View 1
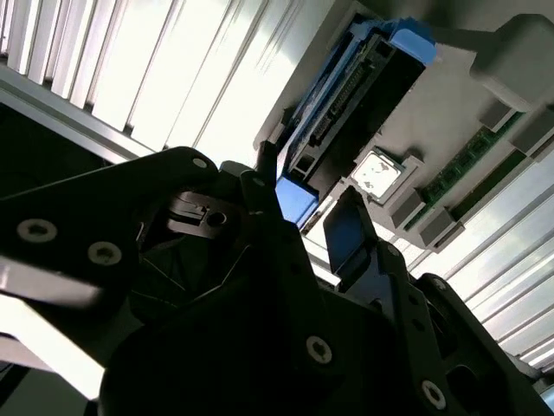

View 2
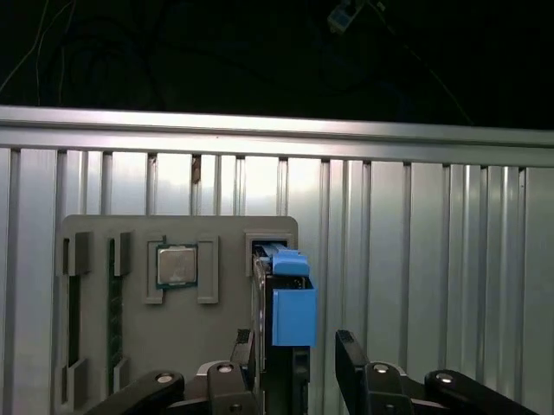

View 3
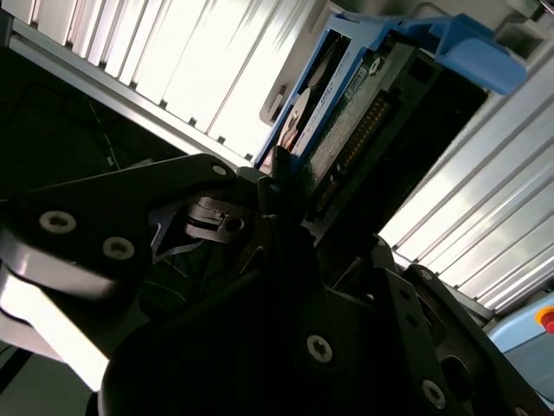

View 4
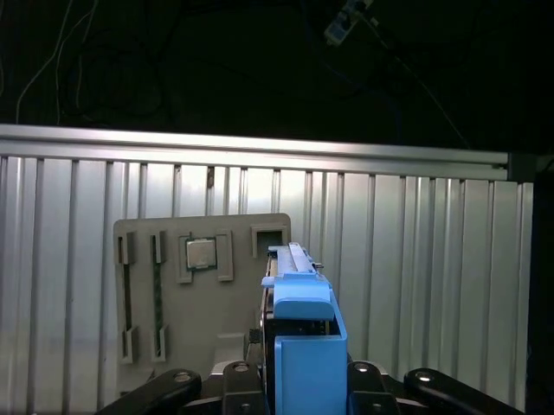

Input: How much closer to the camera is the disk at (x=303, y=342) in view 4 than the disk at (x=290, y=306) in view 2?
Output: 2.0 in
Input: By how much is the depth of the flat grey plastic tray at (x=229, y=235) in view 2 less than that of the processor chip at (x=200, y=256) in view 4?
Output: 3.5 in
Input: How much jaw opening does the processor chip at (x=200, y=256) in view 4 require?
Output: 1.3 in
